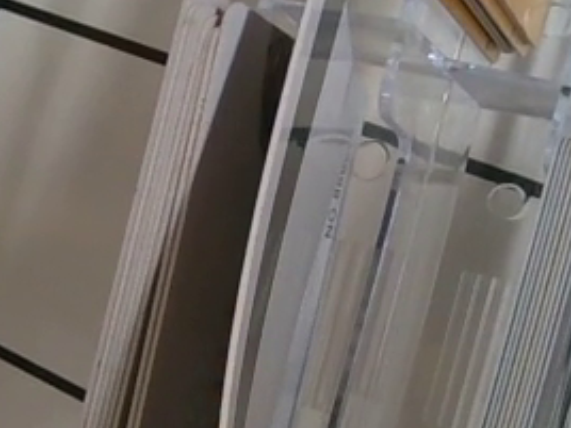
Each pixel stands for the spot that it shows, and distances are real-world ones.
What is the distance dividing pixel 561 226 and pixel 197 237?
2.44 inches

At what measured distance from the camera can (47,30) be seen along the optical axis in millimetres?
251

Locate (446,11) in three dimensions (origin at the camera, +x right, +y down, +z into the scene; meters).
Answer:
(0.026, -0.033, 0.140)

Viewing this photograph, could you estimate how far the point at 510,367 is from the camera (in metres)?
0.139

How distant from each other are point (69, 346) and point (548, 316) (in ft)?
0.494

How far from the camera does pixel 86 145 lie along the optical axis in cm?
24.5

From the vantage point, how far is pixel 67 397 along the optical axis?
242mm

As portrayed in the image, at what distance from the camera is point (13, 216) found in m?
0.250

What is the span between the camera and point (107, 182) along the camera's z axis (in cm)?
24.3

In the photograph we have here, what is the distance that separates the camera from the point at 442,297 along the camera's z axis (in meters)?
0.215

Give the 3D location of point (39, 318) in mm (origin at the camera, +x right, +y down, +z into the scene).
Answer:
(-73, 31, 246)

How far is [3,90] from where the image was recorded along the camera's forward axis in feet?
0.832

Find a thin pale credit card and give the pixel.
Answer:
(275, 211)
